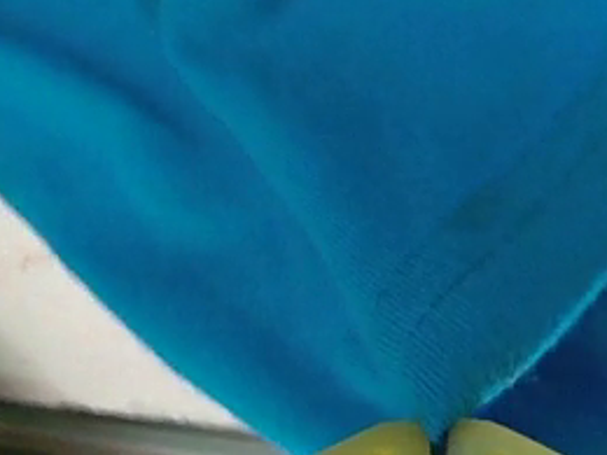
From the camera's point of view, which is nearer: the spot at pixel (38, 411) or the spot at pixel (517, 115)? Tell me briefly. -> The spot at pixel (517, 115).
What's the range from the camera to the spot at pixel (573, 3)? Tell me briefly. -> Approximately 16.1 centimetres.
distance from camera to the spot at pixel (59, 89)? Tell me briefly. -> It's roughly 23.1 centimetres from the lens.
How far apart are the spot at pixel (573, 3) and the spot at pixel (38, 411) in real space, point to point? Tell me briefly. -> Roughly 27.6 centimetres in a straight line.
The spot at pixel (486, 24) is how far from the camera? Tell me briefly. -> The depth is 17.1 centimetres.
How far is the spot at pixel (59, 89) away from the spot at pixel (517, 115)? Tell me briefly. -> roughly 11.6 centimetres
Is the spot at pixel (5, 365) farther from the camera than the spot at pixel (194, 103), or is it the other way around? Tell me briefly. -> The spot at pixel (5, 365), it's more distant.
